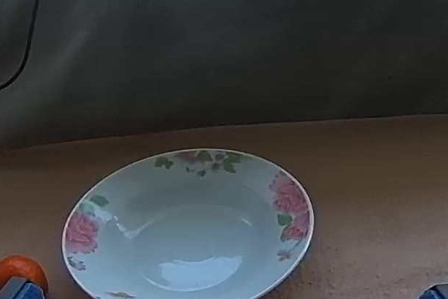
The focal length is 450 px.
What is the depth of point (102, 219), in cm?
33.9
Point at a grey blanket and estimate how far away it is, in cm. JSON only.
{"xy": [246, 33], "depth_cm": 39.2}
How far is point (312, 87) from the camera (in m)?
0.427
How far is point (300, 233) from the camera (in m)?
0.296
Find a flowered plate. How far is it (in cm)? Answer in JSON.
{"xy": [185, 235], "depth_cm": 33.7}
